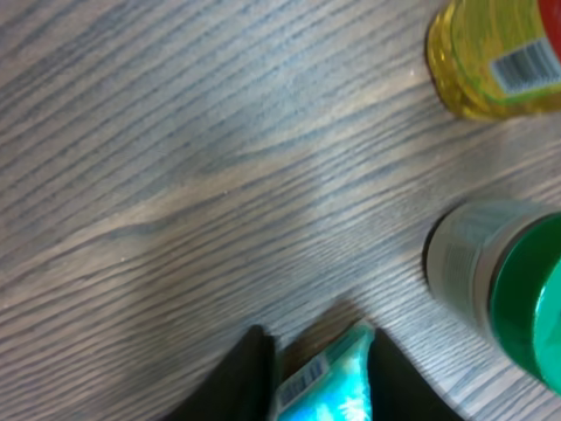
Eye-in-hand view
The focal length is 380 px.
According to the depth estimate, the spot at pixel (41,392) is 19.4 centimeters from the camera.
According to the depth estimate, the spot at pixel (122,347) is 19.3 centimeters from the camera.
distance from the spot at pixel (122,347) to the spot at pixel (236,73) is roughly 14.4 centimeters
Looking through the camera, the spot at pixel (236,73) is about 18.0 centimeters away.
